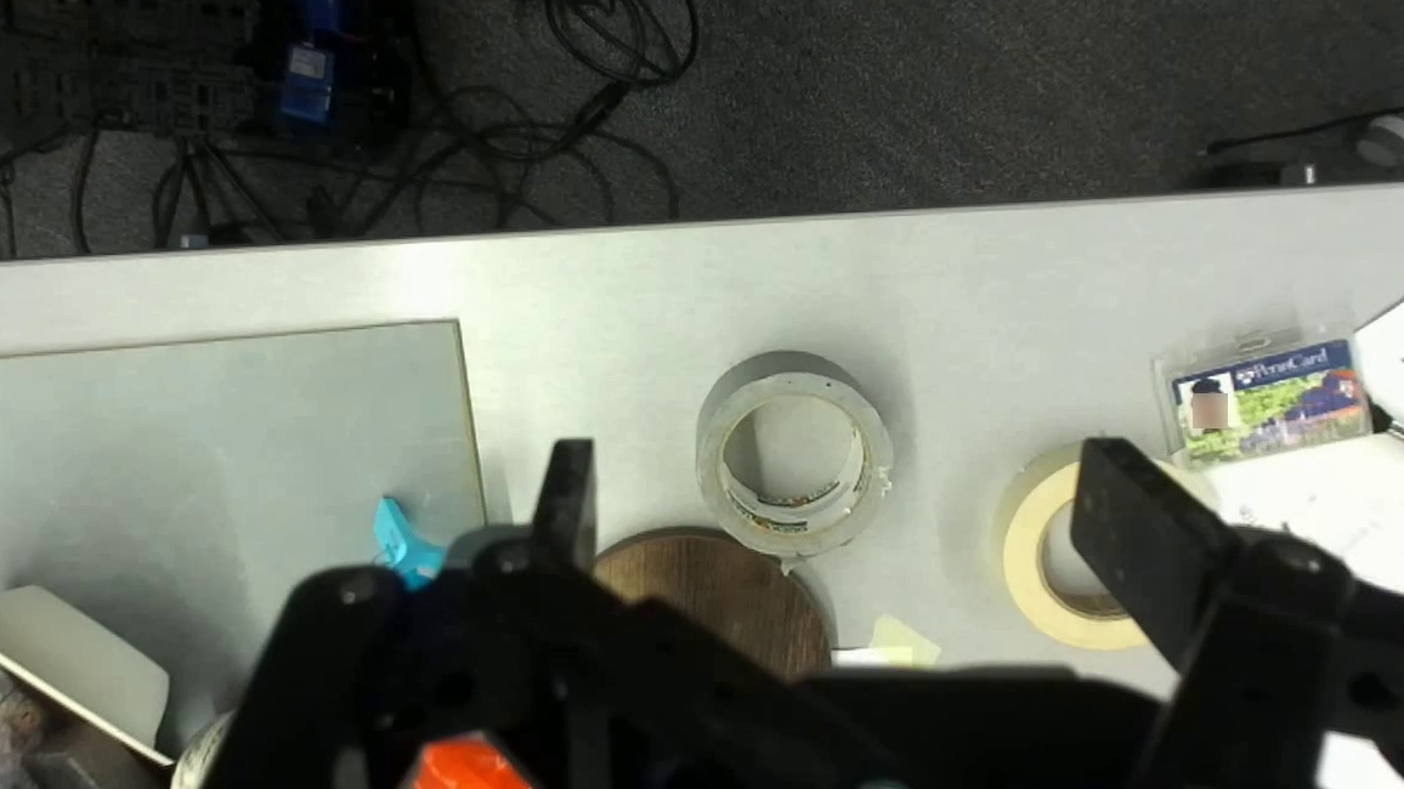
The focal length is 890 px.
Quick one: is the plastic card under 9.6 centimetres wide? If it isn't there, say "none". yes
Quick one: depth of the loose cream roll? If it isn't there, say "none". 50.2 centimetres
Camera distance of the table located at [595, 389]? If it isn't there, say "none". 52.2 centimetres
